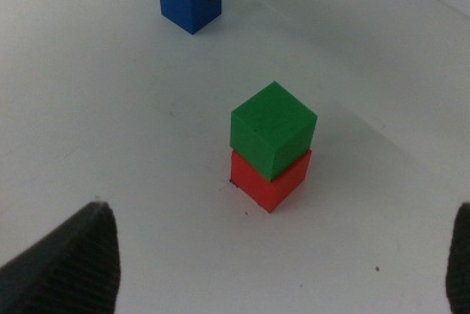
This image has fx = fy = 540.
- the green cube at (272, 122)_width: 6.9cm
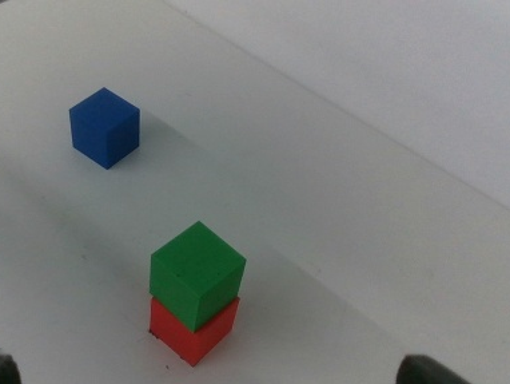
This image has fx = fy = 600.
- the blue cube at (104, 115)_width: 7.5cm
